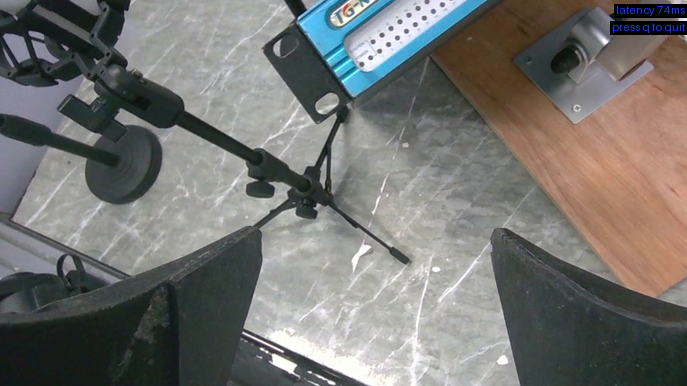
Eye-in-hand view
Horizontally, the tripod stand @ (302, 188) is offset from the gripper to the left.
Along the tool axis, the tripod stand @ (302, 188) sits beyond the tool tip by sixteen centimetres.
